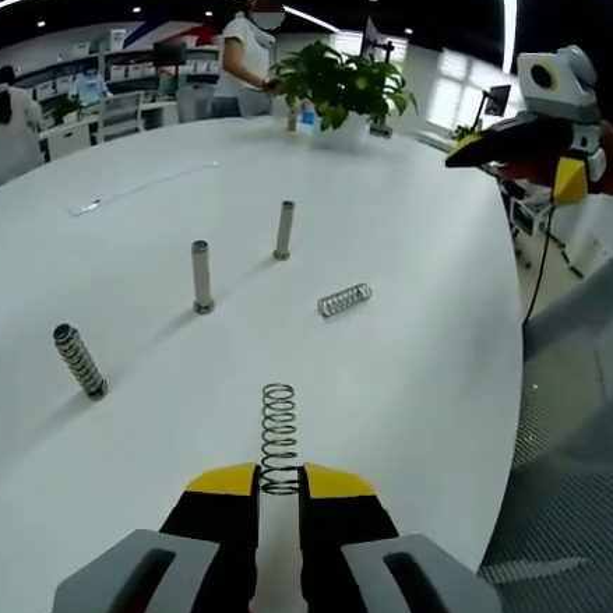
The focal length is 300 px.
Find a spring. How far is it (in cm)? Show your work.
Location: (281, 433)
Edges: (261, 439), (296, 439)
Span in pixels = 296 - 261 = 35 px
True span ≈ 2.0 cm
Depth = focal length * true span / span in pixels = 300 * 2.0 / 35 = 17.1 cm
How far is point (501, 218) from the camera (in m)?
0.577
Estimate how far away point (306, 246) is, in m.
0.307
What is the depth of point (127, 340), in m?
0.196
